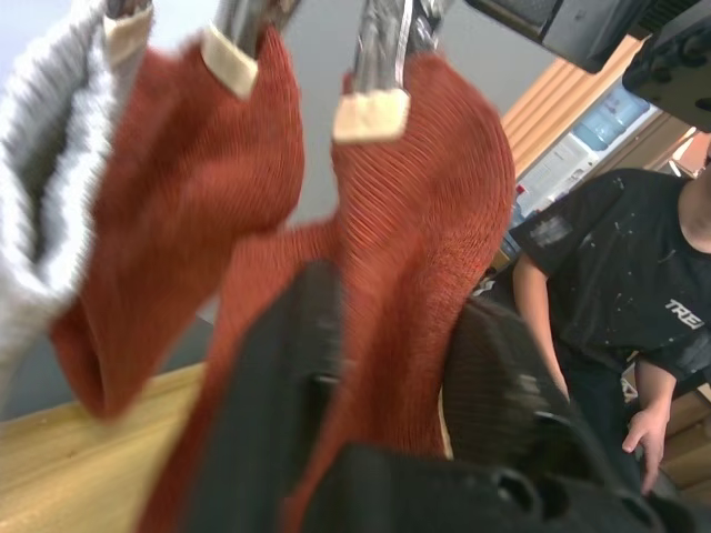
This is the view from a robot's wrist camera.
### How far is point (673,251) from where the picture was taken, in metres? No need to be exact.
0.85 m.

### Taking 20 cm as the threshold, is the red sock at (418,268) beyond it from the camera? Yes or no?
No.

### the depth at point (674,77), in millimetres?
114 mm.

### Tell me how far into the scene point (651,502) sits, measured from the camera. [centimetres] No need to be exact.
6 cm.

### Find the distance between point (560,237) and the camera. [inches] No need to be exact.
35 in.

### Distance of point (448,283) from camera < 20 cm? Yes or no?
Yes.

